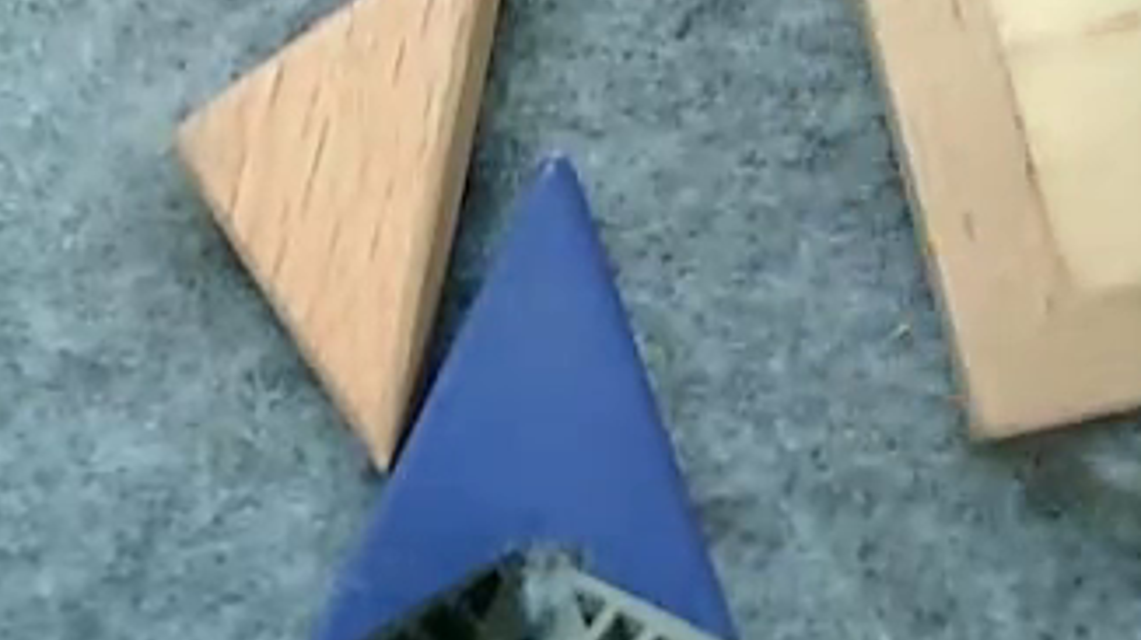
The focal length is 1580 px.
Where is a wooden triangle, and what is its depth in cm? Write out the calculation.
Pixel: (327, 159)
Edges: (185, 128), (461, 190)
Size in the image = sqrt((461 - 185)**2 + (190 - 128)**2) = 283 px
Physical size ~ 2.4 cm
Distance = focal length * physical size / size in the image = 1580 * 2.4 / 283 = 13.4 cm
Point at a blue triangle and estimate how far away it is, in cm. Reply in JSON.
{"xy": [537, 445], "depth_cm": 12.8}
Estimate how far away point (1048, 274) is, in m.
0.124
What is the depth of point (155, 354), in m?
0.142
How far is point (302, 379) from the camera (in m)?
0.140
